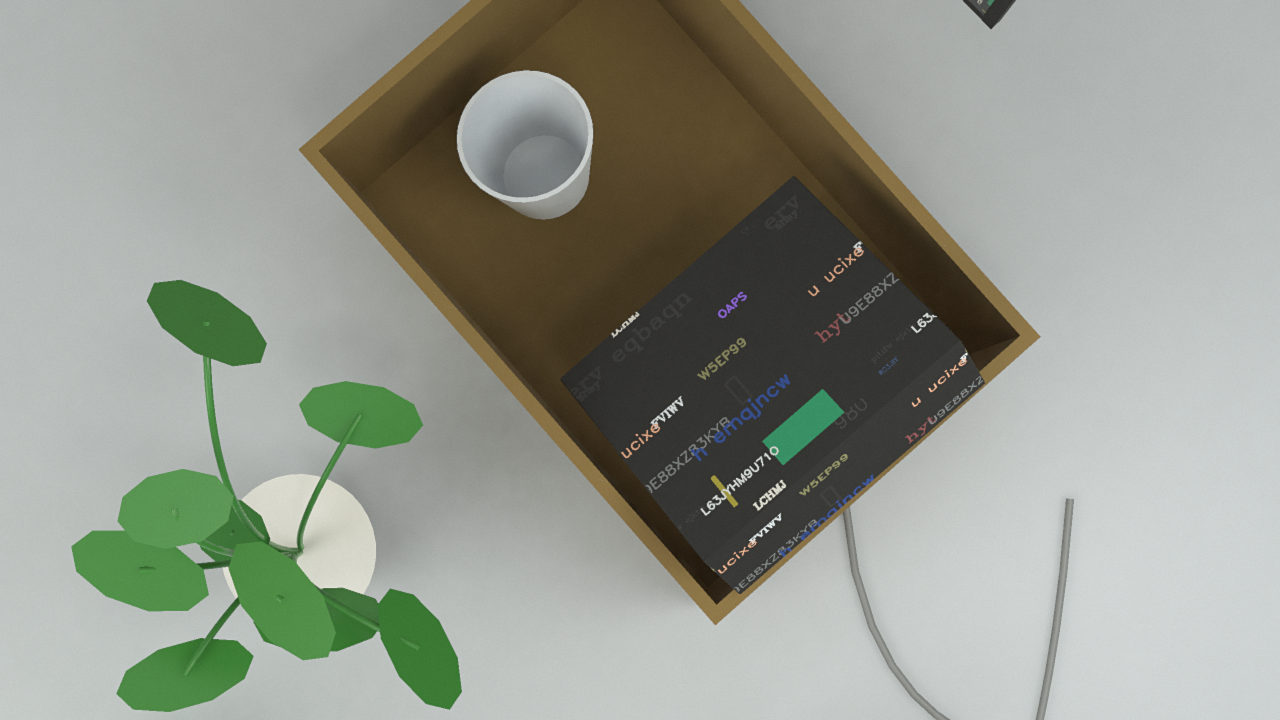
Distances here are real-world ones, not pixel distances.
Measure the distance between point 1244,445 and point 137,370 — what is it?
765 millimetres

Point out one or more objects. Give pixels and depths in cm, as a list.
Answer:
- box (771,383): 108.7 cm

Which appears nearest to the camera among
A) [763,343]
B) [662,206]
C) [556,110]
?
[763,343]

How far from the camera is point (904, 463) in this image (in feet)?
4.180

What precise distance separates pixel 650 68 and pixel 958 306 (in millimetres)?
276

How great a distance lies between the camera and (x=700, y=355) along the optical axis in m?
1.115

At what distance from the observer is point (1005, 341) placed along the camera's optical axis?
1153 mm

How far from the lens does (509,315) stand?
127.9 centimetres

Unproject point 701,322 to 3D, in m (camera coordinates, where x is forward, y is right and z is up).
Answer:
(1.125, 0.037, 0.023)

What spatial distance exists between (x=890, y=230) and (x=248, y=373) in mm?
450

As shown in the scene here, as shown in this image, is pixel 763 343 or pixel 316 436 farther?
pixel 316 436

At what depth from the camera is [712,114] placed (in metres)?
1.286

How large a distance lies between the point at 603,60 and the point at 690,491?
36.0 cm

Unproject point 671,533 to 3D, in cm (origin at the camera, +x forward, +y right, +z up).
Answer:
(126.9, 2.2, -11.9)

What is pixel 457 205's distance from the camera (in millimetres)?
1284

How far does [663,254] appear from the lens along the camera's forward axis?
4.202 feet

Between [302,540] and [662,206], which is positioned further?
[662,206]

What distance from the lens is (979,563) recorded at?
1270 mm
